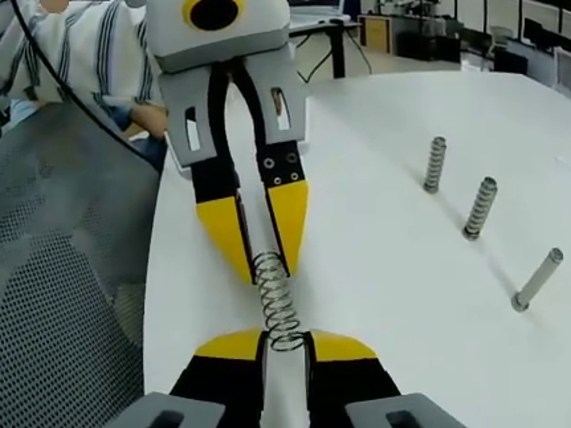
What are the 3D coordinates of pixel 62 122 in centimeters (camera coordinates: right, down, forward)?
(-23.9, -9.8, 22.0)

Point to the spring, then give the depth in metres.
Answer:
(276, 298), 0.137 metres

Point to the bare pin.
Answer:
(537,278)

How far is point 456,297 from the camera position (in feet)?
0.556

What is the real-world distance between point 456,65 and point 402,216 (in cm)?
490.8

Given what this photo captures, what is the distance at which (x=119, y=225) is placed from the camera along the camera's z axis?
0.849 ft

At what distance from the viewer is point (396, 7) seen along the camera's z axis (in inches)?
149.67

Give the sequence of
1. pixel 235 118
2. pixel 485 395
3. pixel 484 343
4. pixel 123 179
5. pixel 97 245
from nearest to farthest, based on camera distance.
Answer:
pixel 485 395
pixel 484 343
pixel 97 245
pixel 123 179
pixel 235 118

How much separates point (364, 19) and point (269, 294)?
5384mm

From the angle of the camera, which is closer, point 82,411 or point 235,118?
point 82,411

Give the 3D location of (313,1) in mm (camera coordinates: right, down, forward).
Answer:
(67, -485, 507)

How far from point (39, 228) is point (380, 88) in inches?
23.65

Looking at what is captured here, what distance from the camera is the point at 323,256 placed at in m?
0.218

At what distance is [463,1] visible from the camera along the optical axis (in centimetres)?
333.3

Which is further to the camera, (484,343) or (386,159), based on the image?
(386,159)

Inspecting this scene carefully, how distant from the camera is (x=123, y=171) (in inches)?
11.66

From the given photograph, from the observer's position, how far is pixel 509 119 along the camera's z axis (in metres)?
0.380

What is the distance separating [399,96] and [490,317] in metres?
0.449

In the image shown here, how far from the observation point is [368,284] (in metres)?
0.192
